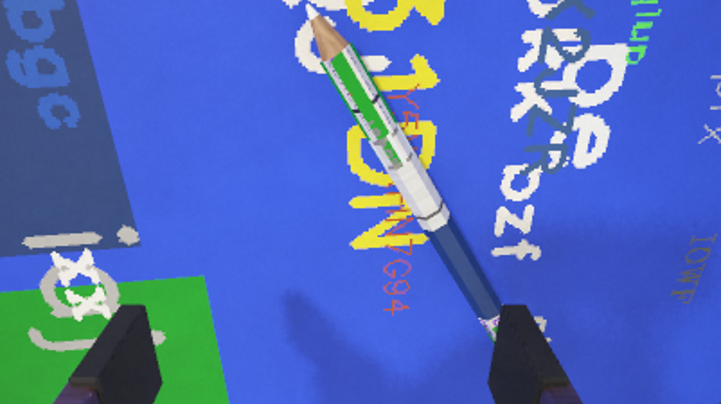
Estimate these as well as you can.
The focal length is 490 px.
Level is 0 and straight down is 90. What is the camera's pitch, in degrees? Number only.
65
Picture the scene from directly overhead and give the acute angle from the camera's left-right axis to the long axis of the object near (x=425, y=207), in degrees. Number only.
59
